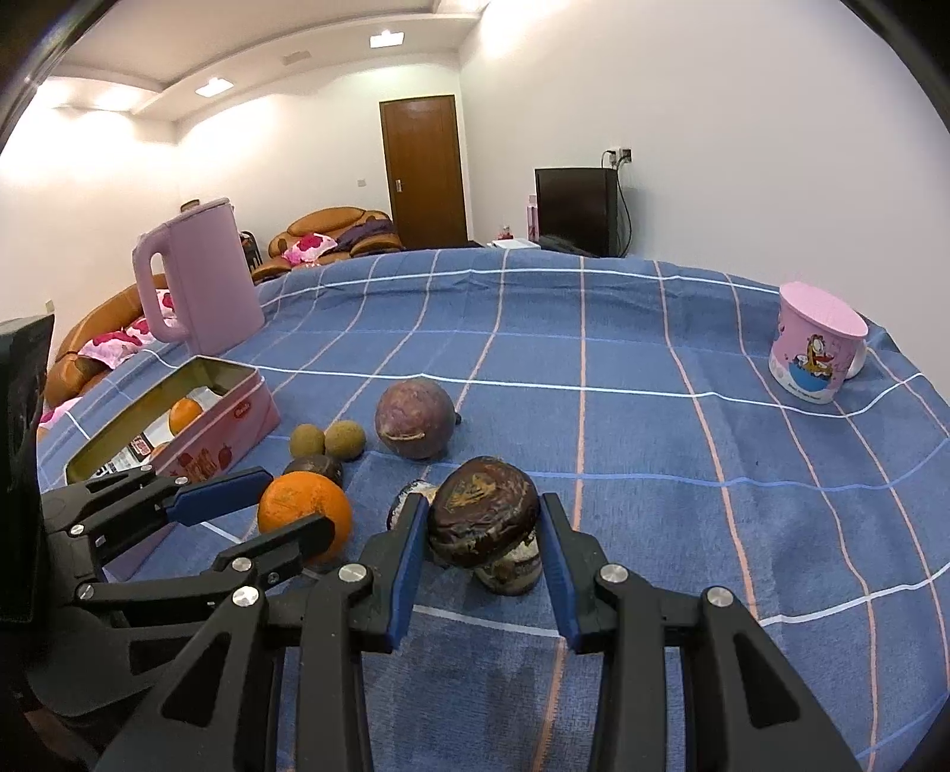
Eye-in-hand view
Q: Suppose the lens is sharp at the distance of the dark fruit near (414,411). Is the pink kettle blurry from being behind the focus or in front of the focus? Return JSON.
A: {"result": "behind the focus"}
Q: If paper is unrolled rightward across the image from beyond both, which of the pink kettle or the dark fruit near (414,411) vanishes under it first? Return JSON.
A: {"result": "the pink kettle"}
Q: Were the pink kettle swapped with the dark fruit near (414,411), would the pink kettle move toward the right side of the frame? Return JSON.
A: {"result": "yes"}
